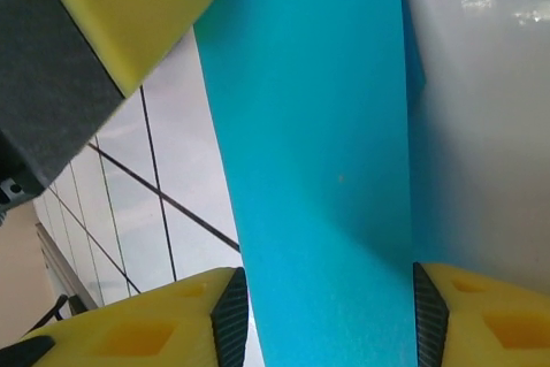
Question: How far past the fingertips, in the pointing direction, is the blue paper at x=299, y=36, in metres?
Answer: Approx. 0.047 metres.

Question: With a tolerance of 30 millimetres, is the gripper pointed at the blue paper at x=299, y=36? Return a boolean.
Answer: false

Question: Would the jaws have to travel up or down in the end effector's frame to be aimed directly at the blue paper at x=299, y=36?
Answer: Up.

